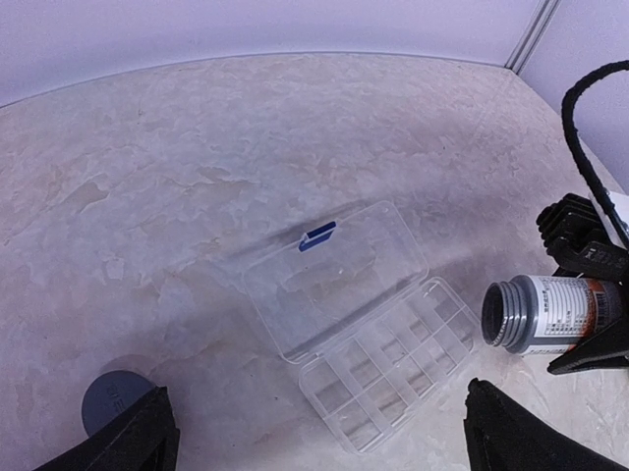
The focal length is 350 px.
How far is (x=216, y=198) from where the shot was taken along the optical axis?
26.6cm

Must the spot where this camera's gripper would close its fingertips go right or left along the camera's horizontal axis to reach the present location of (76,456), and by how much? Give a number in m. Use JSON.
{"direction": "left", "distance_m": 0.054}

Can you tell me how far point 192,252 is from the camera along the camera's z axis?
23.5 centimetres

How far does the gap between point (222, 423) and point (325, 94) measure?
34.6 centimetres

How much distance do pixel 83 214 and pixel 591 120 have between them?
0.851 metres

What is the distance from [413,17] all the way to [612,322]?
1.726 ft

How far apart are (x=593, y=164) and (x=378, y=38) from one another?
0.434 meters

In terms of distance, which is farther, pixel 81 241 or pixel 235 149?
pixel 235 149

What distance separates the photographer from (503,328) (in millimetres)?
183

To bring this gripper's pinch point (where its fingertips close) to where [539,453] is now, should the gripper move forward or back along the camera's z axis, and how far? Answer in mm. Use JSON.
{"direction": "back", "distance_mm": 41}

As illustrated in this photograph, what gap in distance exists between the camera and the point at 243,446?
0.559ft

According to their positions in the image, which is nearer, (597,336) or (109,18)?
(597,336)

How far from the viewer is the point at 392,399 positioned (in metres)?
0.203

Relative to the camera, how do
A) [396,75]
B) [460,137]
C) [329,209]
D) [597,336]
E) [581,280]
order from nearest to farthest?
[597,336] → [581,280] → [329,209] → [460,137] → [396,75]

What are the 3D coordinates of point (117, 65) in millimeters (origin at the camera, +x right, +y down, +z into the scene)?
(-251, -217, 355)

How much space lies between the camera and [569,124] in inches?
5.21

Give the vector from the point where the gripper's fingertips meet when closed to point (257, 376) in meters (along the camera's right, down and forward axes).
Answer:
(-0.036, 0.034, 0.102)

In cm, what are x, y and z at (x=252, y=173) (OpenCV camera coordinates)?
(-5.4, -5.3, 28.7)

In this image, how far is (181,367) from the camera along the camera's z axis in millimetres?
189

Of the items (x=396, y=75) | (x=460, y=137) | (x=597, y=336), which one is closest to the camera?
(x=597, y=336)

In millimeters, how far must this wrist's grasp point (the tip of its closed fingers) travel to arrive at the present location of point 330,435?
113

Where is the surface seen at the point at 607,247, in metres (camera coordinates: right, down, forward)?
(0.133, 0.005, 0.118)

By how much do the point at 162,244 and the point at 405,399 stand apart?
0.198 meters

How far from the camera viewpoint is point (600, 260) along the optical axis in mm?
125

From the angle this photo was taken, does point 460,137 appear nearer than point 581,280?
No

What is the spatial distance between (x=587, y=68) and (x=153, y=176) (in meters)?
0.801

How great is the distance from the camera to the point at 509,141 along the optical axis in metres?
0.419
